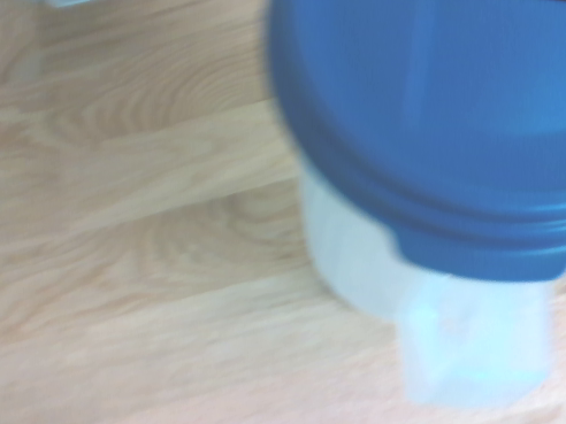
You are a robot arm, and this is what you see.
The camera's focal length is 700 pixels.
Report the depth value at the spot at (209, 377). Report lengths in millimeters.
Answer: 356 mm.
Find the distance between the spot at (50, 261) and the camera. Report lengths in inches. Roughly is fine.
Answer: About 15 in from the camera.
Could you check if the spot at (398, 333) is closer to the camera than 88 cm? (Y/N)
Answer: Y
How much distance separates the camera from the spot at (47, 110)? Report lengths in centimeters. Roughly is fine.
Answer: Estimated at 40 cm.
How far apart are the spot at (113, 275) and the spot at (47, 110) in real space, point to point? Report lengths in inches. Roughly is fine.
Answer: ~4 in
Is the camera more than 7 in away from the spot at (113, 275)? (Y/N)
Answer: Y
